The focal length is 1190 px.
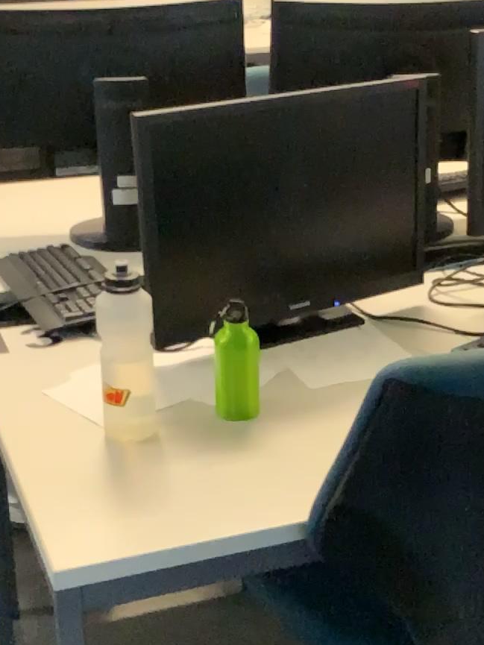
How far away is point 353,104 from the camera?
2.01 metres

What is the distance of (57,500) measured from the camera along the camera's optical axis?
4.95ft

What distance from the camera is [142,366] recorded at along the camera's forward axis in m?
1.77

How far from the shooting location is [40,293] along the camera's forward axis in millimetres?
2183

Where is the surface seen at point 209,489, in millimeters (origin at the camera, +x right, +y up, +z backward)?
(-43, -217, -1542)

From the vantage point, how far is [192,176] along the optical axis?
188cm

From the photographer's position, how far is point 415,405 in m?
1.28

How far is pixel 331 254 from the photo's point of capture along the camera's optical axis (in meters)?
2.06

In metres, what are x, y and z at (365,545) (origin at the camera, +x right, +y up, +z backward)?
(0.15, -0.27, -1.41)

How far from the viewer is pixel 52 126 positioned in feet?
8.21

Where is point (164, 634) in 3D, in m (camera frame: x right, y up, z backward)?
(-0.16, -0.64, -2.42)

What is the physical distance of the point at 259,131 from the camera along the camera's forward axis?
1.92m
